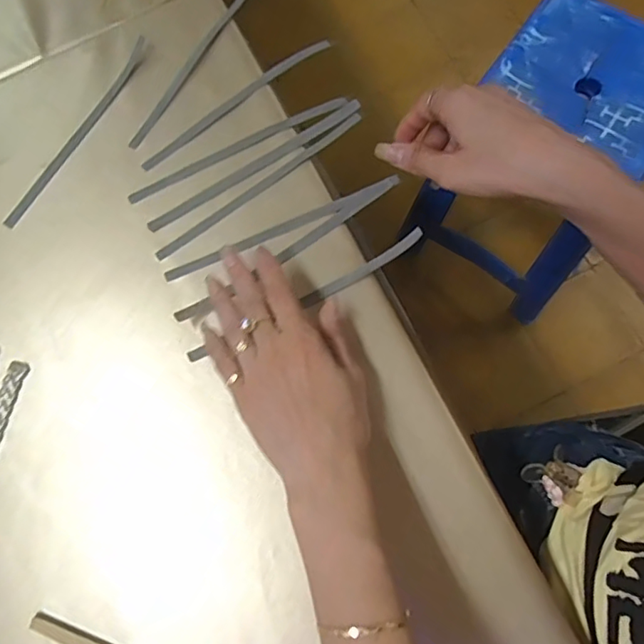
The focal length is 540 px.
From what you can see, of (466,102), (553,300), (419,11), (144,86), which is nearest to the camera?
(466,102)

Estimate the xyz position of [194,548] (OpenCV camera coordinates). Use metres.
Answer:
(-0.086, 0.153, 0.362)

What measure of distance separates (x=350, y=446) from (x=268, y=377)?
0.213 ft

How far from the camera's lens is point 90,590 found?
354 millimetres

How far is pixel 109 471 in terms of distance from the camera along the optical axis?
0.378m

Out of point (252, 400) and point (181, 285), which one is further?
point (181, 285)

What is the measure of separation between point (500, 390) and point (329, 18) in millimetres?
1106

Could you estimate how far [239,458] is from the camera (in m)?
0.376

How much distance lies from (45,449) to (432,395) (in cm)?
27.4

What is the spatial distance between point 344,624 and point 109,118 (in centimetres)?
40.3

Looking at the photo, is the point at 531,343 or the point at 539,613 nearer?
the point at 539,613

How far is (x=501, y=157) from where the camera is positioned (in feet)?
1.028

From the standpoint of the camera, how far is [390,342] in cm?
38.2

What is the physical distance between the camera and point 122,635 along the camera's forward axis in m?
0.346

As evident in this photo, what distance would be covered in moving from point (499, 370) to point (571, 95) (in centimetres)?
55.7

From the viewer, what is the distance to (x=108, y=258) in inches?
15.91

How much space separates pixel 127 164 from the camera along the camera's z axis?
42.5 cm

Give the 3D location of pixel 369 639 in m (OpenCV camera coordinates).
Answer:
(0.022, 0.150, 0.254)

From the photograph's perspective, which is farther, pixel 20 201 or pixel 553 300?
pixel 553 300

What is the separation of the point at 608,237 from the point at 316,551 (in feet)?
0.802

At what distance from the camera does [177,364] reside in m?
0.392

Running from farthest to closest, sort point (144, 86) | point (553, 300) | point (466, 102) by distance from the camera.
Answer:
point (553, 300) → point (144, 86) → point (466, 102)

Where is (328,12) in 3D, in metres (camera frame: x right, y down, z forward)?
(0.017, -0.862, 1.492)
